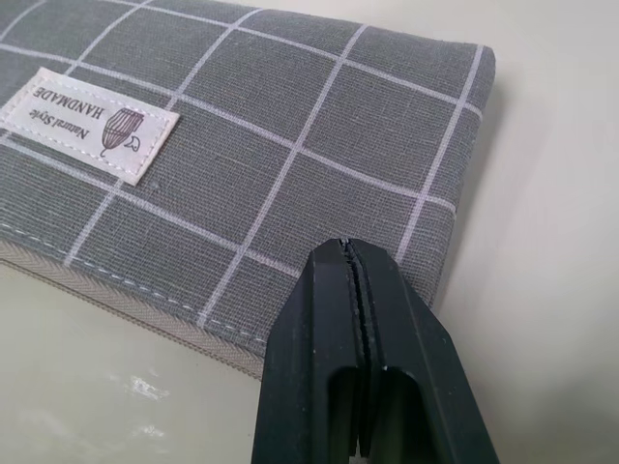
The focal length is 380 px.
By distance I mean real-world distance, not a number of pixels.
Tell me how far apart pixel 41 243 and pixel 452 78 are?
0.13 m

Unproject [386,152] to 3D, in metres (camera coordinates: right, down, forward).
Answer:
(0.023, -0.023, 0.109)

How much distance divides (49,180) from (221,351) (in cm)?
6.8

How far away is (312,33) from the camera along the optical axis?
0.410ft

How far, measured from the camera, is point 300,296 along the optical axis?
0.07 meters

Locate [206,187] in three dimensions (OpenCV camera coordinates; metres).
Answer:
(-0.027, -0.012, 0.104)

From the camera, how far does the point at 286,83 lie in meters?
0.12

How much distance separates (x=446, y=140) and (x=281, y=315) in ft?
0.24

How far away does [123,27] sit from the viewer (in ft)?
0.43

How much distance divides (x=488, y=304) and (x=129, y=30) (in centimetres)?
14.4

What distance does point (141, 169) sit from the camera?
10.5 cm

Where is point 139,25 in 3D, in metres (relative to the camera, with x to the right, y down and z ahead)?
(-0.057, -0.071, 0.130)

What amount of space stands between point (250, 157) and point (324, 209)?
0.03 m

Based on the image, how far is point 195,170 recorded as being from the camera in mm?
106

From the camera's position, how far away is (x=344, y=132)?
0.366 ft

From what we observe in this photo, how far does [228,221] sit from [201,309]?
24 millimetres

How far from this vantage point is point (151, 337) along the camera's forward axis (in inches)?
4.36

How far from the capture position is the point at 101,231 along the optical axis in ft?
0.32
